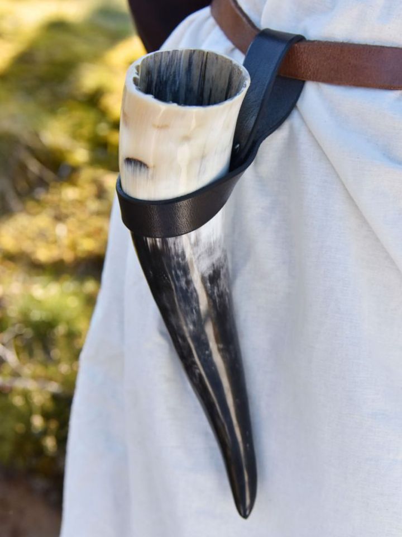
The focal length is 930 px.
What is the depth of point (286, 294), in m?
0.695
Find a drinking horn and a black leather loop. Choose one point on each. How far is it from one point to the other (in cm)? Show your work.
Drinking horn: at (192, 260), depth ≈ 62.3 cm
Black leather loop: at (247, 145), depth ≈ 60.1 cm
Offset in the image plane ≈ 8.2 cm
Depth offset = 62.3 − 60.1 = 2.2 cm
Distance = √(offset in the image plane² + depth offset²) = √(8.2² + 2.2²) = 8.5 cm
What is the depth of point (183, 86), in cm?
59.3
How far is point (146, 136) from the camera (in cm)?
54.6
